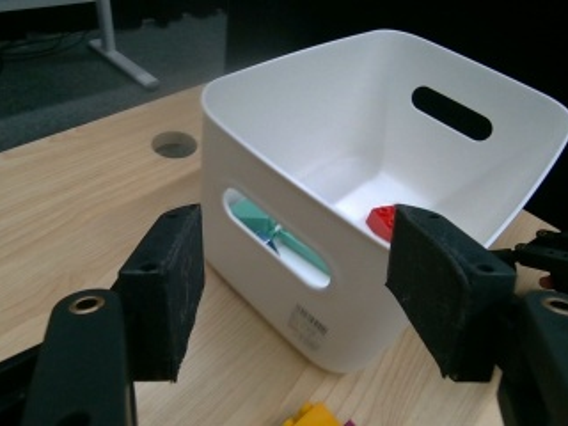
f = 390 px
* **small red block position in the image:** column 382, row 219
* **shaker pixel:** No shaker in this image
